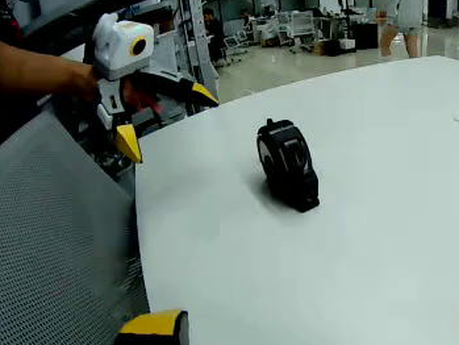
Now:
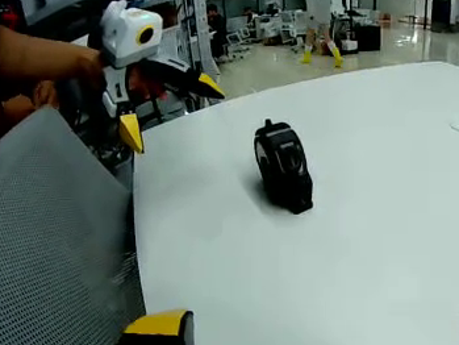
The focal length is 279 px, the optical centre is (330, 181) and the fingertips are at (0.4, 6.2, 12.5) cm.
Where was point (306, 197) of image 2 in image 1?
[312, 195]
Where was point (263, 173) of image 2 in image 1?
[267, 171]
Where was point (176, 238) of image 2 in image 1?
[180, 241]
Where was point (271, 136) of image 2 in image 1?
[274, 133]
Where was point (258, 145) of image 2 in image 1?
[261, 144]
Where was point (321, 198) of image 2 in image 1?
[325, 195]
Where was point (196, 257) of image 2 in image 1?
[201, 259]
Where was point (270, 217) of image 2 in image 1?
[275, 216]
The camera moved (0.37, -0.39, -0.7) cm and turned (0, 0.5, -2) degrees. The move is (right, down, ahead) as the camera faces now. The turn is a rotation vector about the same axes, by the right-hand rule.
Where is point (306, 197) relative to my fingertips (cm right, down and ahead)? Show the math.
In image 1: (312, 195)
Lens distortion: small
With the camera's turn undone = (312, 195) rotated by (0, -0.5, 2) degrees = (309, 194)
Disparity in x = 309 − 306 = 3 px, too small to triangulate
Estimated depth ≈ 33.2 cm
Right of the camera = (x − centre x) × depth ÷ focal length = (306 − 330) × 33.2 ÷ 279 = -2.9 cm
Down from the camera = (y − centre y) × depth ÷ focal length = (197 − 181) × 33.2 ÷ 279 = 1.9 cm
From the fingertips = (right, down, depth) − fingertips = (-2.9, 1.9, 33.2) − (0.4, 6.2, 12.5) = (-3.3, -4.3, 20.7) cm
Would closing now pinch that exact spot? no
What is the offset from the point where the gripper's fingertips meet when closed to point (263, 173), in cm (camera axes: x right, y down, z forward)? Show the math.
In image 1: (267, 171)
Lens distortion: small
With the camera's turn undone = (267, 171) rotated by (0, -0.5, 2) degrees = (265, 169)
Disparity in y = 169 − 173 = -4 px, too small to triangulate
Estimated depth ≈ 35.1 cm
Right of the camera ≈ -8.6 cm
Down from the camera ≈ -1.1 cm
From the fingertips = (right, down, depth) − fingertips = (-8.6, -1.1, 35.1) − (0.4, 6.2, 12.5) = (-9.0, -7.3, 22.6) cm
Would closing now pinch that exact spot? no
